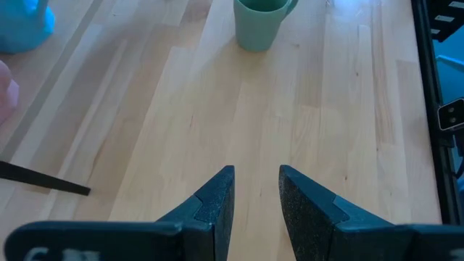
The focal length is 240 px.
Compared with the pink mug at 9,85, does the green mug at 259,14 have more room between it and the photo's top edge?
no
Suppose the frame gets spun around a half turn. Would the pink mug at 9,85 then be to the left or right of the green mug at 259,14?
right
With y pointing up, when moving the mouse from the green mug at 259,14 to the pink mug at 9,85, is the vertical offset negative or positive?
negative
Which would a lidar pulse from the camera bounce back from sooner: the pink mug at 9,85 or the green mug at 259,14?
the pink mug
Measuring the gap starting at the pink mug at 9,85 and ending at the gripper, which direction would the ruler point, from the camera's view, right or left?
right
